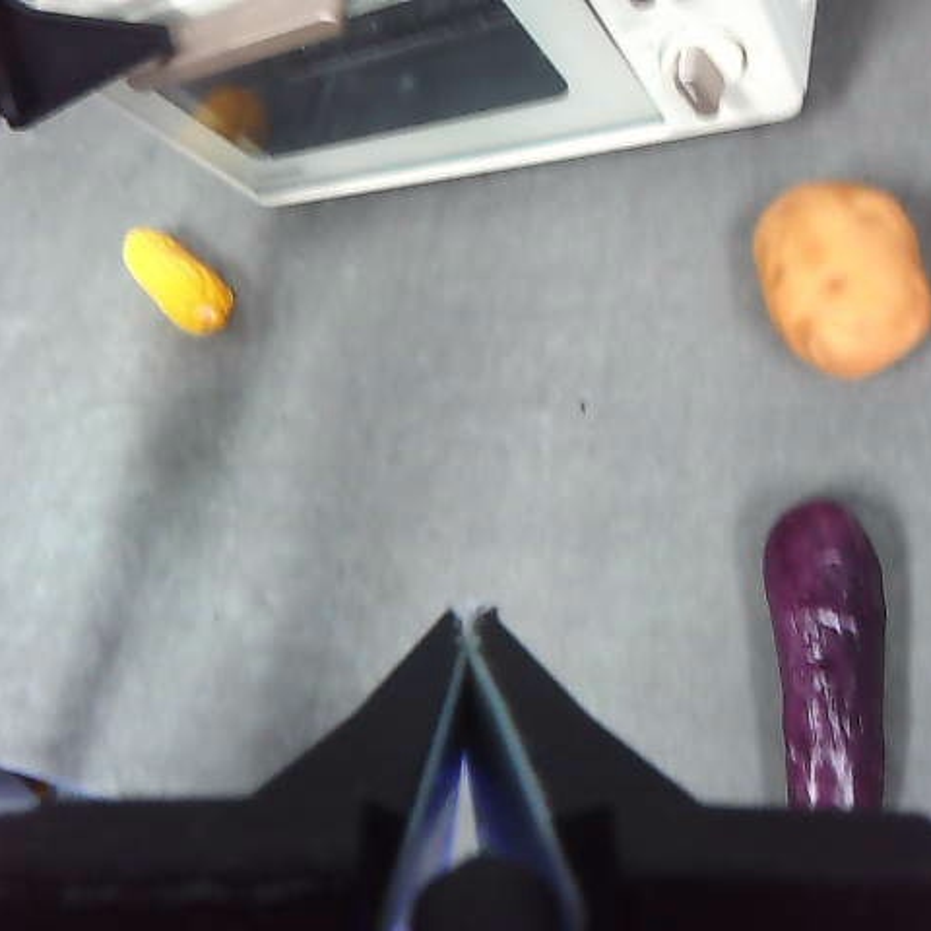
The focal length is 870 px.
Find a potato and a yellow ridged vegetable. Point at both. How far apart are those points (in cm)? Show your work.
Potato: at (836, 251), depth ≈ 35.5 cm
Yellow ridged vegetable: at (185, 289), depth ≈ 60.2 cm
Offset in the image plane ≈ 34.7 cm
Depth offset = 60.2 - 35.5 = 24.7 cm
Straight-line distance = √(offset in the image plane² + depth offset²) = √(34.7² + 24.7²) = 42.6 cm
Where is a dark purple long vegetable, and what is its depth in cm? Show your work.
Location: (823, 571)
Edge pixels: (778, 661), (882, 650)
Span in pixels = √((882 - 778)² + (661 - 650)²) = 105 px
Real span ≈ 3.9 cm
Distance from the camera = focal length × real span / span in pixels = 870 × 3.9 / 105 = 32.3 cm
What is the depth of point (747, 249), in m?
0.44
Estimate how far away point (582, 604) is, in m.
0.43
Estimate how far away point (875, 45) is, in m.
0.43
